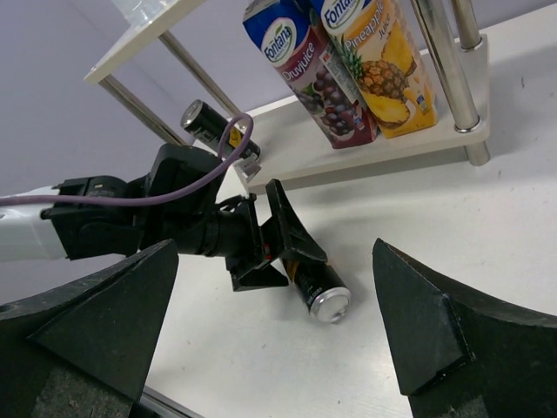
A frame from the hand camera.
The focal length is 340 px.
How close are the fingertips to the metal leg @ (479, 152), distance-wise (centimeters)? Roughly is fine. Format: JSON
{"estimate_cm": 38}

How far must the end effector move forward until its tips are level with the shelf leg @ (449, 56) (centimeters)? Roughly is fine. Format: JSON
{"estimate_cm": 25}

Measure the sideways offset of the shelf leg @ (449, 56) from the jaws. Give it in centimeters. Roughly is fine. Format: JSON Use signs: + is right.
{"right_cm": 17}

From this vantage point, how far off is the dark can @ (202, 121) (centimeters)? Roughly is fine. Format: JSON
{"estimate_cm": 55}

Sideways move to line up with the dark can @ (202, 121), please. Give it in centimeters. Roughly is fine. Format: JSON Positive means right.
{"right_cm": -13}

